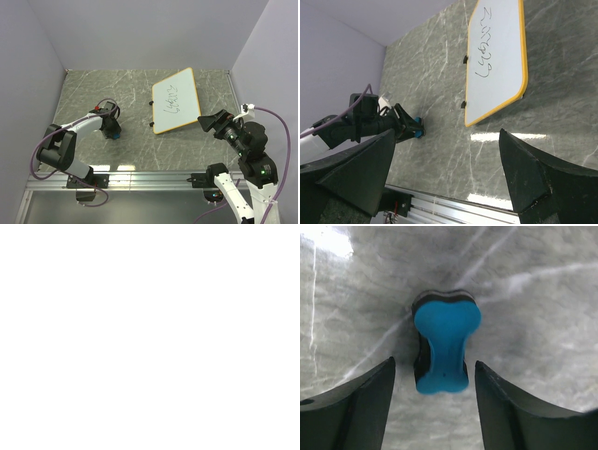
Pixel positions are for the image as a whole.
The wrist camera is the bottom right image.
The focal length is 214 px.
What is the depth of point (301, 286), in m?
0.12
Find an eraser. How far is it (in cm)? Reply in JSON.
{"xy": [445, 344], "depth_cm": 12.6}
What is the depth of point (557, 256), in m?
0.13
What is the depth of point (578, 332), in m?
0.16
